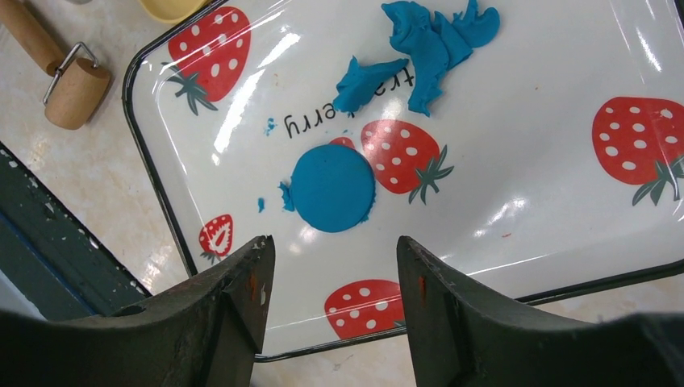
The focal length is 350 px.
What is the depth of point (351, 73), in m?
0.227
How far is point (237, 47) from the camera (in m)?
0.260
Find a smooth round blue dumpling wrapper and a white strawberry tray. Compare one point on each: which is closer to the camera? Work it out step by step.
Smooth round blue dumpling wrapper: pixel (333, 179), depth ≈ 24.9 cm
White strawberry tray: pixel (556, 121), depth ≈ 20.4 cm
Comparison: 20.4 < 24.9
Closer to the camera: white strawberry tray
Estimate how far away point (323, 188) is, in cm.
25.2
